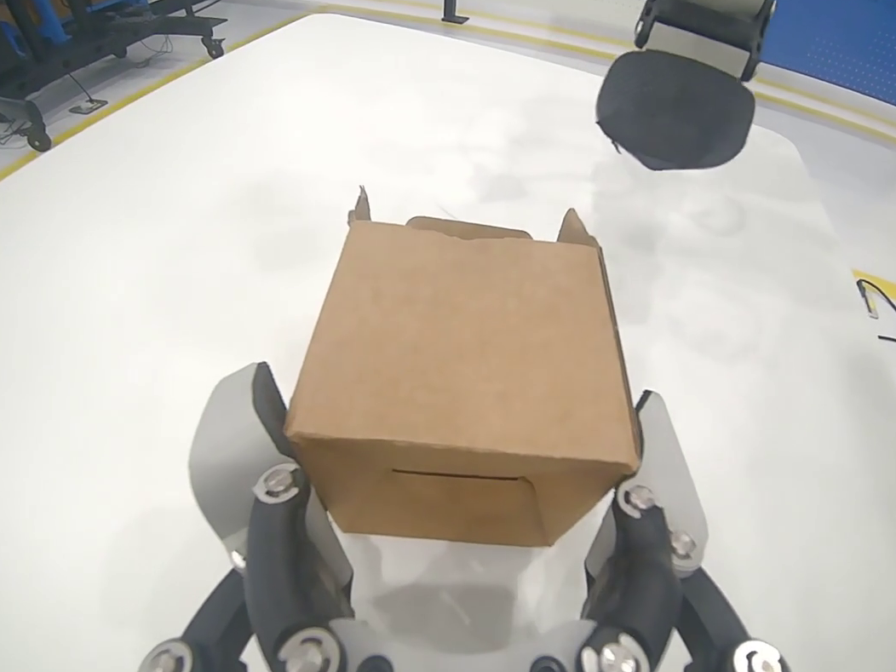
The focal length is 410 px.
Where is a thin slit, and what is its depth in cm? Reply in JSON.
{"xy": [458, 475], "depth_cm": 10.3}
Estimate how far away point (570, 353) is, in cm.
10.6
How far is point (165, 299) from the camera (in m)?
0.207
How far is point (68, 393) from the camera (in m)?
0.172
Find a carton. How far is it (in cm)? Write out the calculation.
Location: (467, 376)
Edge pixels: (300, 369), (628, 383)
Span in pixels = sqrt((628 - 300)^2 + (383 - 369)^2) = 328 px
Actual span ≈ 8.1 cm
Distance from the camera = focal length * actual span / span in pixels = 410 * 8.1 / 328 = 10.1 cm
